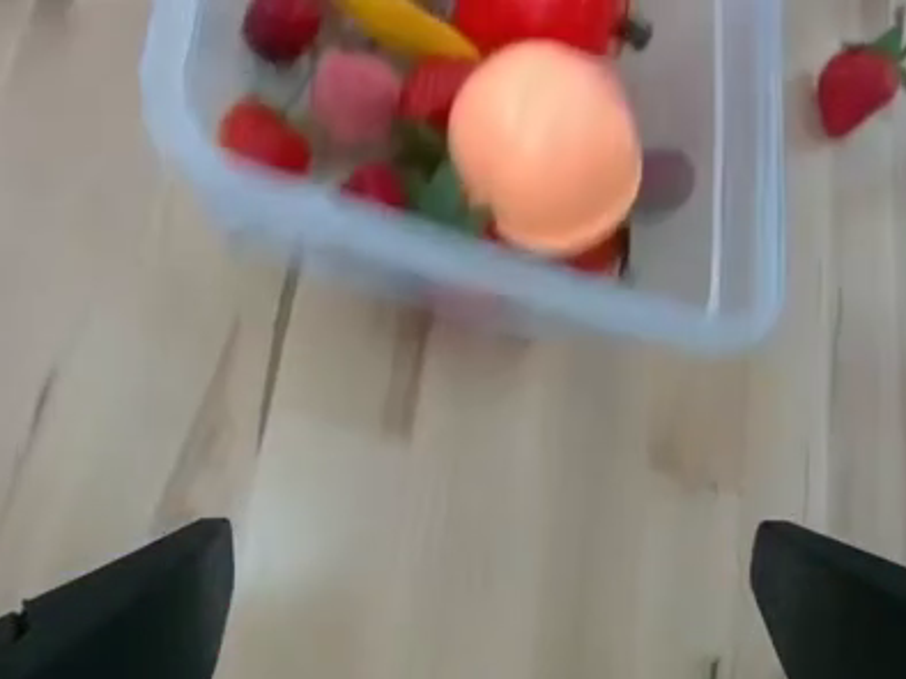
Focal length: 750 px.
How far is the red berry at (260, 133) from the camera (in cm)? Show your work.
Physical size ≈ 2.4 cm
Edge pixels: (225, 119), (308, 152)
Size in pixels = √((308 - 225)² + (152 - 119)²) = 89 px
Distance = focal length × physical size / size in pixels = 750 × 2.4 / 89 = 20.2 cm
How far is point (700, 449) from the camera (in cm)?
27.2
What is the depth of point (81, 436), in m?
0.189
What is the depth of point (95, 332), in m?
0.195
